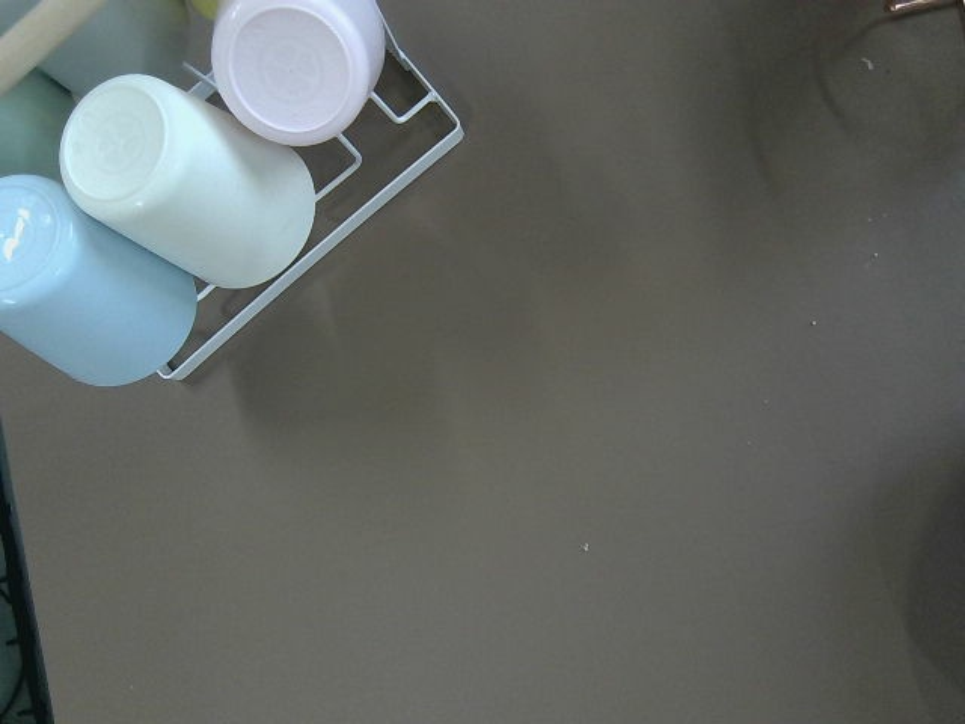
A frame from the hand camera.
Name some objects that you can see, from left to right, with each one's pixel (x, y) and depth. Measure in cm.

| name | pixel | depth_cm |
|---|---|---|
| wooden stick | [47, 24] | 25.9 |
| light blue cup | [91, 302] | 27.6 |
| white cup | [165, 168] | 25.6 |
| white cup | [297, 73] | 26.2 |

